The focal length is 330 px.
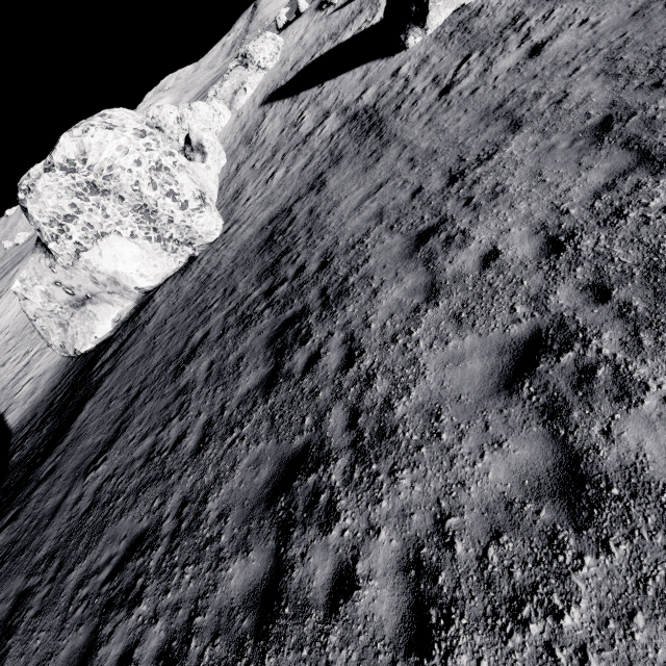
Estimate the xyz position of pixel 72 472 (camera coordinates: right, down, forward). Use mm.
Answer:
(-8556, 4594, 10930)

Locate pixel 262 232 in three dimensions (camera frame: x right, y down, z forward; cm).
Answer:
(-315, -450, 1493)

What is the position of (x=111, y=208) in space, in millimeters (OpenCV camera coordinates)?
(-10251, -5765, 15438)

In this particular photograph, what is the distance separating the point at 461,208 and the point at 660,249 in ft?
13.0

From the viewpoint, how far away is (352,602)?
400 centimetres

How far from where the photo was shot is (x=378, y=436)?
522cm

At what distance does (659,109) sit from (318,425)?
8841mm

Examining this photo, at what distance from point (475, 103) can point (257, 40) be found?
32.5 metres

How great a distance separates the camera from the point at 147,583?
19.7ft

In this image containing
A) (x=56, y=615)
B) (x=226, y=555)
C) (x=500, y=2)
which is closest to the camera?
(x=226, y=555)

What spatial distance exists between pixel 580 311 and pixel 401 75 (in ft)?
58.1

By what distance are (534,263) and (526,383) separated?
2.36m

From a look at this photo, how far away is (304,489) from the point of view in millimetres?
5359

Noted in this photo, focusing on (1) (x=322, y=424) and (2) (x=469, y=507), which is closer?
(2) (x=469, y=507)

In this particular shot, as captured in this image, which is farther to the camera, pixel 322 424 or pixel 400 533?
pixel 322 424

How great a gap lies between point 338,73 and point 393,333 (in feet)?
79.8

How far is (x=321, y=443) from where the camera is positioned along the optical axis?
575 centimetres

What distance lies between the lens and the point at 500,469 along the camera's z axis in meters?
4.02

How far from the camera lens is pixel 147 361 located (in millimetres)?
13406

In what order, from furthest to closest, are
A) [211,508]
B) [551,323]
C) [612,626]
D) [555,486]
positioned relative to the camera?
[211,508] → [551,323] → [555,486] → [612,626]

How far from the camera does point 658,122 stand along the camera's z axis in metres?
6.20

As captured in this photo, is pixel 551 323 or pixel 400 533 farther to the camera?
pixel 551 323

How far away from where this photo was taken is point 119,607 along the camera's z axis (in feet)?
19.7
